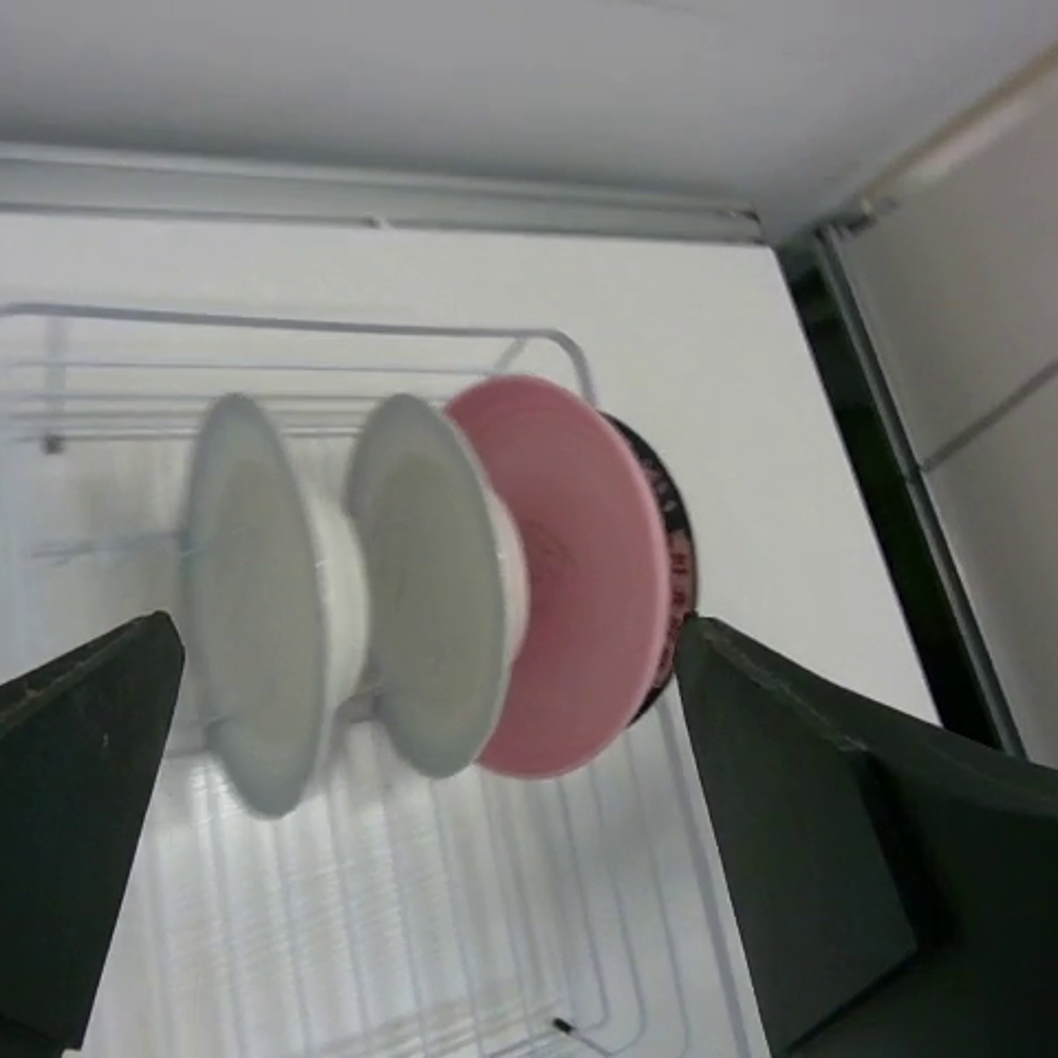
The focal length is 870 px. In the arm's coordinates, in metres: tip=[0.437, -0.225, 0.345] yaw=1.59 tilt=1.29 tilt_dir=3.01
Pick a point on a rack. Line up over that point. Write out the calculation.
Rack: pixel (477, 913)
Going straight down, the gripper lands at: (136, 794)
Offset right in the picture ≈ 0.191 m
Offset up in the picture ≈ -0.058 m
Picture right, in the arm's axes = (cos(yaw), sin(yaw)) = (cos(1.59), sin(1.59)) = (-0.019, 1.000)
Picture up, in the arm's axes = (-sin(yaw), cos(yaw)) = (-1.000, -0.019)
Move = offset right · picture right + offset up · picture up = 0.191 · (-0.019, 1.000) + (-0.058) · (-1.000, -0.019) = (0.054, 0.192) m
Target = tip + move = (0.437, -0.225) + (0.054, 0.192) = (0.491, -0.033) m
Length of the move = √(0.054² + 0.192²) = 0.199 m
Already lined up (within 0.02 m)? 0.199 ≥ 0.02, so no
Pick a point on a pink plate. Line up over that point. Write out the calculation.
Pink plate: pixel (558, 463)
Going straight down, the gripper lands at: (136, 794)
Offset right in the picture ≈ 0.153 m
Offset up in the picture ≈ 0.144 m
Picture right, in the arm's axes = (cos(yaw), sin(yaw)) = (cos(1.59), sin(1.59)) = (-0.019, 1.000)
Picture up, in the arm's axes = (-sin(yaw), cos(yaw)) = (-1.000, -0.019)
Move = offset right · picture right + offset up · picture up = 0.153 · (-0.019, 1.000) + 0.144 · (-1.000, -0.019) = (-0.147, 0.150) m
Target = tip + move = (0.437, -0.225) + (-0.147, 0.150) = (0.290, -0.075) m
Length of the move = √((-0.147)² + 0.150²) = 0.210 m
Already lined up (within 0.02 m)? 0.210 ≥ 0.02, so no
